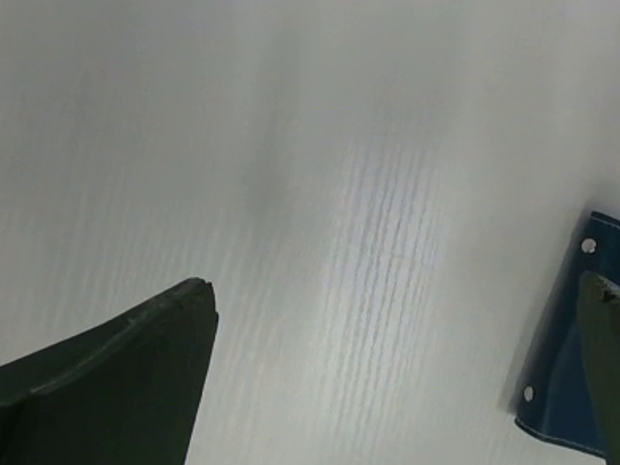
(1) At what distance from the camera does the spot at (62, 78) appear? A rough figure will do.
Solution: 217 mm
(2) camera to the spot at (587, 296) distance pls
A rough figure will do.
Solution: 133 mm
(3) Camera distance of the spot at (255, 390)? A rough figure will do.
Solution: 252 mm
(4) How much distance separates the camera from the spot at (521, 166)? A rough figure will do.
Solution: 263 mm
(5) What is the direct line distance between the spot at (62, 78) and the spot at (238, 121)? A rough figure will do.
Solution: 59 mm
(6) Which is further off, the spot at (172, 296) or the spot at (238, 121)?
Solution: the spot at (238, 121)
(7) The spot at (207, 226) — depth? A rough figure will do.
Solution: 237 mm
